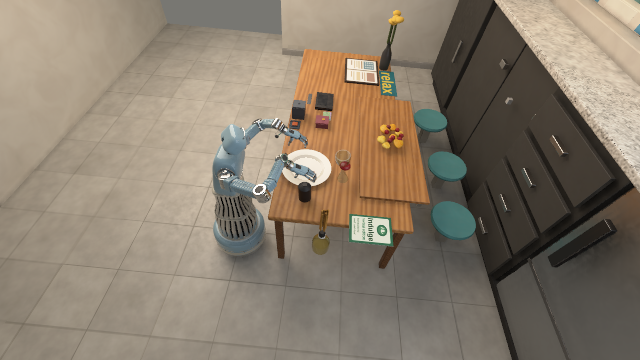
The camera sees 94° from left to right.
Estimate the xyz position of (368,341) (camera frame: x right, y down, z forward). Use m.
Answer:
(0.395, 1.316, 2.441)

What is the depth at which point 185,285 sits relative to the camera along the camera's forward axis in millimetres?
2629

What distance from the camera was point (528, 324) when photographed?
230.7cm

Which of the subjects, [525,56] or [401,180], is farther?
[525,56]

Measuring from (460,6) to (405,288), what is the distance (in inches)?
152.40

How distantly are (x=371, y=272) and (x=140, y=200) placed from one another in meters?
2.48

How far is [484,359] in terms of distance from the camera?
2.41 metres

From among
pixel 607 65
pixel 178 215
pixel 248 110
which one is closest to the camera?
pixel 607 65

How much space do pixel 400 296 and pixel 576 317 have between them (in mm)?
1212

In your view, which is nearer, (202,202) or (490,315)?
(490,315)

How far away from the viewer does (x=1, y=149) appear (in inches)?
116.28

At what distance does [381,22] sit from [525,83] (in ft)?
9.01

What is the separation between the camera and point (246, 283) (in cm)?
267.4

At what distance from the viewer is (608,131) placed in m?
1.73

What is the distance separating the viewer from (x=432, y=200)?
339.9cm

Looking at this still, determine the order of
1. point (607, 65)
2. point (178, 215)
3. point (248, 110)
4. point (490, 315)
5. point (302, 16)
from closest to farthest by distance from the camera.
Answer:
point (607, 65)
point (490, 315)
point (178, 215)
point (248, 110)
point (302, 16)

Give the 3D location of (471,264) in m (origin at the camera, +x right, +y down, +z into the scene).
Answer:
(1.482, 0.827, 2.931)

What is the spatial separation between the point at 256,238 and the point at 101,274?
1386 mm

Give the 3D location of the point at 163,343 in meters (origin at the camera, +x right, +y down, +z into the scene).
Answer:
(-1.222, 1.276, 2.339)

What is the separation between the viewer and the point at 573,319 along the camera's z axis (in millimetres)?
1924

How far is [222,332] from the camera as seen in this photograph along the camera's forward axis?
95.05 inches

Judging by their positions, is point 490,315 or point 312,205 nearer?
point 312,205

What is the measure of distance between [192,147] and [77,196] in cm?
125.1
